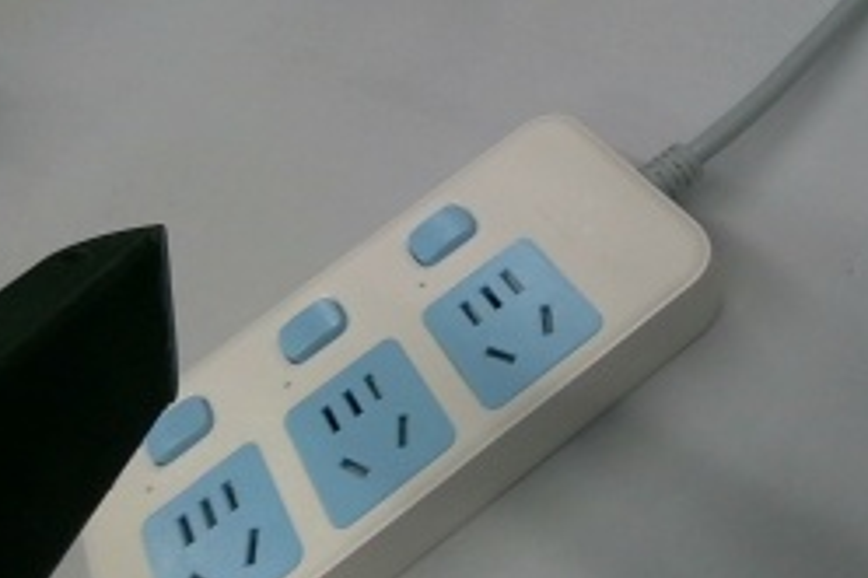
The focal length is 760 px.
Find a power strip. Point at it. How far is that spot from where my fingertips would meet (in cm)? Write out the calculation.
Where the fingertips would meet: pixel (521, 236), depth ≈ 11.2 cm
Power strip: pixel (393, 394), depth ≈ 18.1 cm
Ahead = object depth − fingertip depth = 18.1 − 11.2 = 6.9 cm
Right of the fingertips ≈ -2.5 cm
Down from the fingertips ≈ 4.2 cm
Total distance = √(ahead² + right² + down²) = √(6.9² + (-2.5)² + 4.2²) = 8.5 cm
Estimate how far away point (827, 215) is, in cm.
20.1
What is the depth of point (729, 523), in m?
0.169
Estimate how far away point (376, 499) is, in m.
0.168
